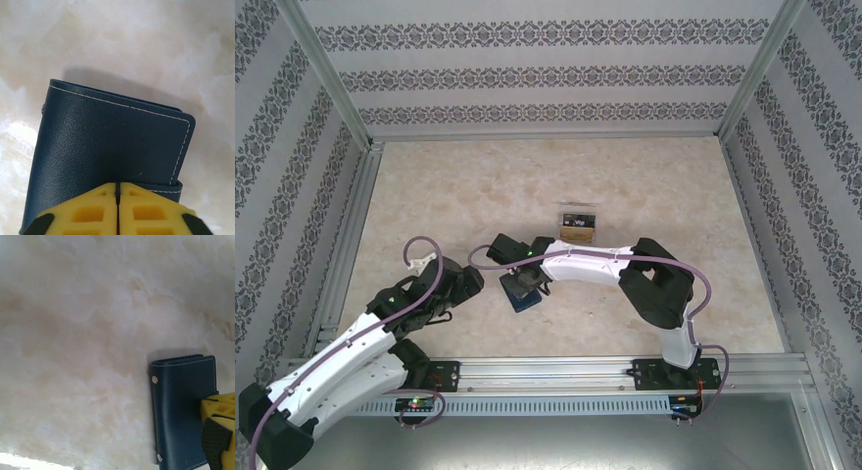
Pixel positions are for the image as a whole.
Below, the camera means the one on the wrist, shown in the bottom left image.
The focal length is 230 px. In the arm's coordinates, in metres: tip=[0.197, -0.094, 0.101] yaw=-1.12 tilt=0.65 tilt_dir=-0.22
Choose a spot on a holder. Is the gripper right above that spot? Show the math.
Holder: at (180, 414)
Spot straight below the gripper: (42, 392)
Error right in the picture ≈ 0.122 m
Error up in the picture ≈ -0.027 m
Picture right, in the arm's axes = (cos(yaw), sin(yaw)) = (cos(-1.12), sin(-1.12)) = (0.436, -0.900)
Picture up, in the arm's axes = (-sin(yaw), cos(yaw)) = (0.900, 0.436)
Move = error right × picture right + error up × picture up = 0.122 × (0.436, -0.900) + (-0.027) × (0.900, 0.436) = (0.029, -0.122) m
New position = tip + move = (0.197, -0.094) + (0.029, -0.122) = (0.226, -0.216) m
Distance to move = √(0.029² + (-0.122)²) = 0.125 m
Lined up (within 0.02 m)? 0.125 ≥ 0.02, so no
